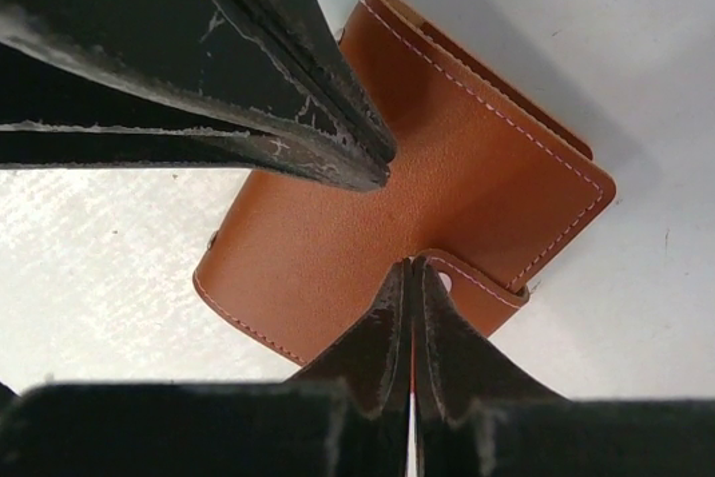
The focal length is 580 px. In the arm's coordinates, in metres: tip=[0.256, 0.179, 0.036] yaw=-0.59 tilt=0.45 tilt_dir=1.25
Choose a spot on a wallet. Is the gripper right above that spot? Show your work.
Wallet: pixel (499, 189)
Spot straight below the gripper: (425, 229)
Gap right in the picture ≈ 0.020 m
Gap up in the picture ≈ 0.023 m
Picture right, in the arm's axes = (cos(yaw), sin(yaw)) = (cos(-0.59), sin(-0.59)) = (0.831, -0.556)
Picture up, in the arm's axes = (-sin(yaw), cos(yaw)) = (0.556, 0.831)
Move = gap right × picture right + gap up × picture up = 0.020 × (0.831, -0.556) + 0.023 × (0.556, 0.831) = (0.029, 0.008) m
Target = tip + move = (0.256, 0.179) + (0.029, 0.008) = (0.285, 0.187) m
Length of the move = √(0.029² + 0.008²) = 0.030 m
Lined up (within 0.02 m)? 0.030 ≥ 0.02, so no
